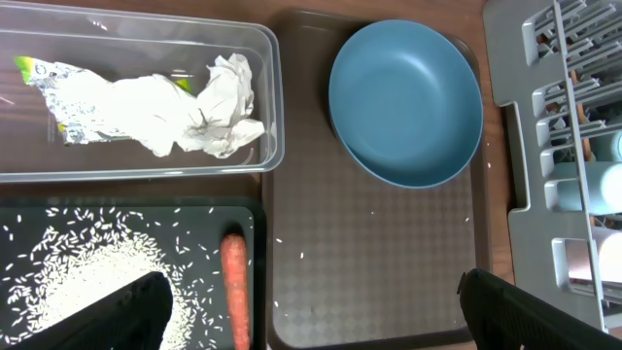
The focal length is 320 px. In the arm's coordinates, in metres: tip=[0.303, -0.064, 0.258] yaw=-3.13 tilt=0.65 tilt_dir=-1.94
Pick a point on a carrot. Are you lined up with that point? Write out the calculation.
Carrot: pixel (235, 291)
Spot straight below the gripper: (244, 237)
Gap right in the picture ≈ -0.008 m
Gap up in the picture ≈ -0.053 m
Picture right, in the arm's axes = (cos(yaw), sin(yaw)) = (cos(-3.13), sin(-3.13)) = (-1.000, -0.012)
Picture up, in the arm's axes = (-sin(yaw), cos(yaw)) = (0.012, -1.000)
Move = gap right × picture right + gap up × picture up = -0.008 × (-1.000, -0.012) + (-0.053) × (0.012, -1.000) = (0.007, 0.053) m
Goal = tip + move = (0.303, -0.064) + (0.007, 0.053) = (0.310, -0.011) m
Distance to move = √(0.007² + 0.053²) = 0.053 m
Lined up (within 0.02 m)? 0.053 ≥ 0.02, so no
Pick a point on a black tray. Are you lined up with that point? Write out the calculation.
Black tray: pixel (203, 282)
Spot straight below the gripper: (244, 237)
Gap right in the picture ≈ -0.041 m
Gap up in the picture ≈ -0.048 m
Picture right, in the arm's axes = (cos(yaw), sin(yaw)) = (cos(-3.13), sin(-3.13)) = (-1.000, -0.012)
Picture up, in the arm's axes = (-sin(yaw), cos(yaw)) = (0.012, -1.000)
Move = gap right × picture right + gap up × picture up = -0.041 × (-1.000, -0.012) + (-0.048) × (0.012, -1.000) = (0.040, 0.048) m
Goal = tip + move = (0.303, -0.064) + (0.040, 0.048) = (0.343, -0.016) m
Distance to move = √(0.040² + 0.048²) = 0.062 m
Lined up (within 0.02 m)? 0.062 ≥ 0.02, so no
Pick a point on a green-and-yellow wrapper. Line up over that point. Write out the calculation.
Green-and-yellow wrapper: pixel (49, 83)
Spot straight below the gripper: (244, 237)
Gap right in the picture ≈ -0.180 m
Gap up in the picture ≈ 0.137 m
Picture right, in the arm's axes = (cos(yaw), sin(yaw)) = (cos(-3.13), sin(-3.13)) = (-1.000, -0.012)
Picture up, in the arm's axes = (-sin(yaw), cos(yaw)) = (0.012, -1.000)
Move = gap right × picture right + gap up × picture up = -0.180 × (-1.000, -0.012) + 0.137 × (0.012, -1.000) = (0.182, -0.135) m
Goal = tip + move = (0.303, -0.064) + (0.182, -0.135) = (0.485, -0.199) m
Distance to move = √(0.182² + (-0.135)²) = 0.227 m
Lined up to begin with (within 0.02 m)? 0.227 ≥ 0.02, so no
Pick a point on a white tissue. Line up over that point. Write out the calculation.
White tissue: pixel (210, 107)
Spot straight below the gripper: (244, 237)
Gap right in the picture ≈ -0.042 m
Gap up in the picture ≈ 0.132 m
Picture right, in the arm's axes = (cos(yaw), sin(yaw)) = (cos(-3.13), sin(-3.13)) = (-1.000, -0.012)
Picture up, in the arm's axes = (-sin(yaw), cos(yaw)) = (0.012, -1.000)
Move = gap right × picture right + gap up × picture up = -0.042 × (-1.000, -0.012) + 0.132 × (0.012, -1.000) = (0.044, -0.131) m
Goal = tip + move = (0.303, -0.064) + (0.044, -0.131) = (0.347, -0.195) m
Distance to move = √(0.044² + (-0.131)²) = 0.138 m
Lined up to begin with (within 0.02 m)? 0.138 ≥ 0.02, so no
